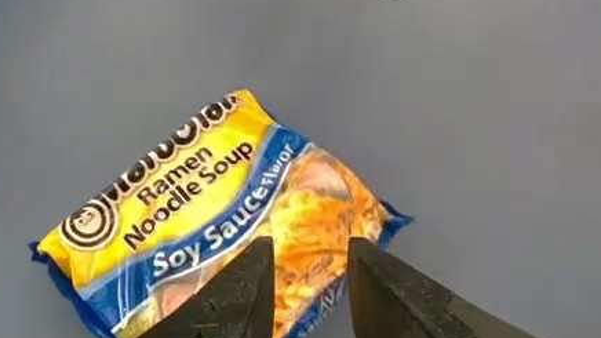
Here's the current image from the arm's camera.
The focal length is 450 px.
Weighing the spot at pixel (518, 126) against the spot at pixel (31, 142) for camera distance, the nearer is the spot at pixel (31, 142).
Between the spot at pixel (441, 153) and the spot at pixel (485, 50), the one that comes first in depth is the spot at pixel (441, 153).
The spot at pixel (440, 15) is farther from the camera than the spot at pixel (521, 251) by 0.062 m.
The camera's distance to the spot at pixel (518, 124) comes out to 0.272 m.
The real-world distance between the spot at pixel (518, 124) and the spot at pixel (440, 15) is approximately 0.087 m.
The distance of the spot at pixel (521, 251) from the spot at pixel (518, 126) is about 0.078 m.
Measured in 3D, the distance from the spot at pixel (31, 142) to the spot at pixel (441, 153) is 0.212 m.
